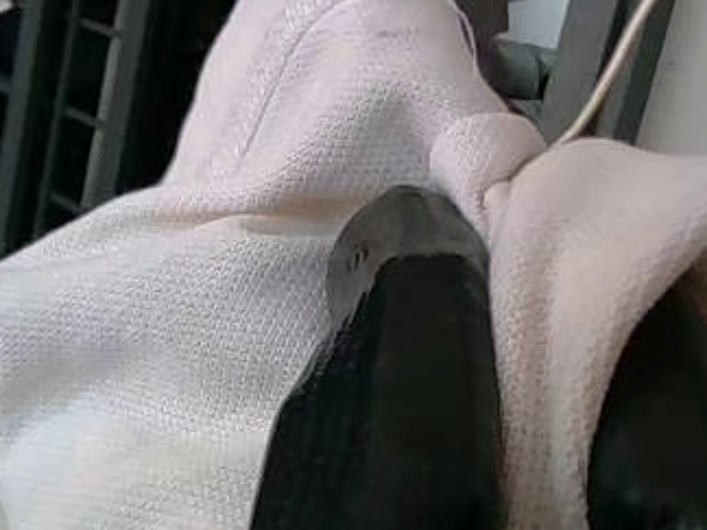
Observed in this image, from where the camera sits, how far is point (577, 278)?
0.065 meters

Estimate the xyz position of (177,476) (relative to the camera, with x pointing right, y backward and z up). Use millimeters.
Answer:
(-18, -96, -21)

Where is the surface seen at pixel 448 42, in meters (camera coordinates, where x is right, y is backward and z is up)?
(0.012, -0.110, 0.028)

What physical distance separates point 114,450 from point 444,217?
4.8 centimetres

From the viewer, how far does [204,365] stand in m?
0.103

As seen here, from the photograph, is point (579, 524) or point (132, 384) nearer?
point (579, 524)

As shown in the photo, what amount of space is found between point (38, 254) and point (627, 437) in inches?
3.70

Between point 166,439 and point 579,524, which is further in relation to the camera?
point 166,439

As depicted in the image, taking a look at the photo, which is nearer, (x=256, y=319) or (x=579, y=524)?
(x=579, y=524)

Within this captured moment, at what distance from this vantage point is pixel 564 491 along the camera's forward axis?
61 mm

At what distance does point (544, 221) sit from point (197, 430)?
47mm

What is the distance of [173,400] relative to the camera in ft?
0.338

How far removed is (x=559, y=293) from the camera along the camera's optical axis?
0.066 m

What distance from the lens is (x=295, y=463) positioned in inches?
2.40

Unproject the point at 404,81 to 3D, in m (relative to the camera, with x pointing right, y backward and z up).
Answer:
(0.006, -0.104, 0.022)

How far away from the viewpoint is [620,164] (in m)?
0.076

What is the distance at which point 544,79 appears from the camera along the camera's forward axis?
88.6 cm

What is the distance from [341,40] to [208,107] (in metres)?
0.031

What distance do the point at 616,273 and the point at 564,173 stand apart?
0.017 metres

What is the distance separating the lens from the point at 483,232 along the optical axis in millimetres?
80
